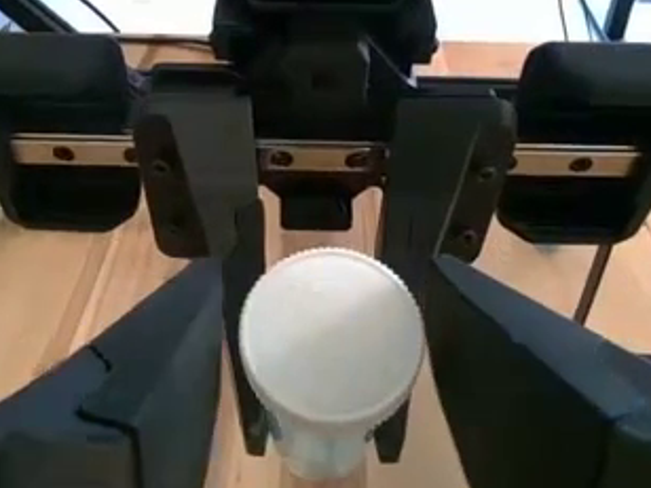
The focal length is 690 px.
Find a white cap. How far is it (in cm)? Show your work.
Position in the image: (332, 330)
Endpoints: (238, 328), (420, 354)
Apparent size = √((420 − 238)² + (354 − 328)²) = 184 px
True size ≈ 2.5 cm
Depth = focal length × true size / apparent size = 690 × 2.5 / 184 = 9.4 cm
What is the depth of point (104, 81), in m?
0.171
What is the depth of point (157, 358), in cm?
7.1
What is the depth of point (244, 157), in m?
0.165
